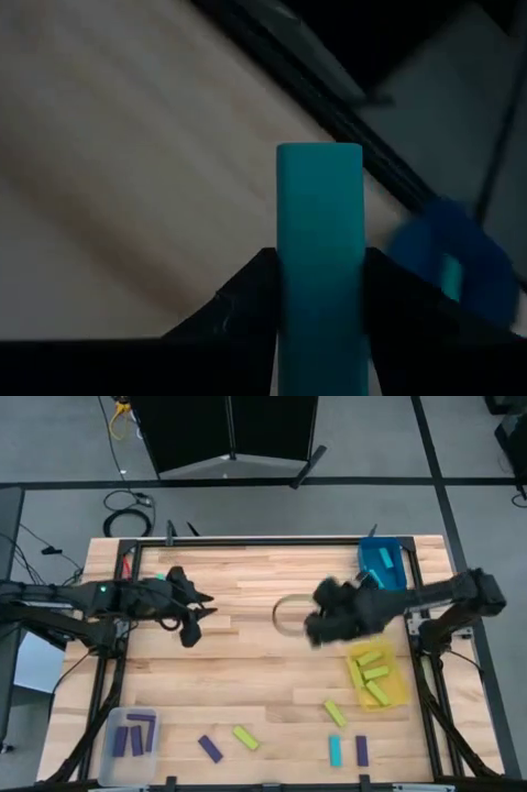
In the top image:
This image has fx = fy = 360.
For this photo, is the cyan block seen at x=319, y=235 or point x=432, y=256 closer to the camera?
The cyan block seen at x=319, y=235
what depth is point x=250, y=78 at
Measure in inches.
16.4 inches
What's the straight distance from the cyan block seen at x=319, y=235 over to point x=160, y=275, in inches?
9.4 inches
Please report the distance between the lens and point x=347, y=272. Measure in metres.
0.092 metres
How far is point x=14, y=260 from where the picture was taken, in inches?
10.5 inches
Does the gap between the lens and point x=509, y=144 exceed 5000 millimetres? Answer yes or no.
No
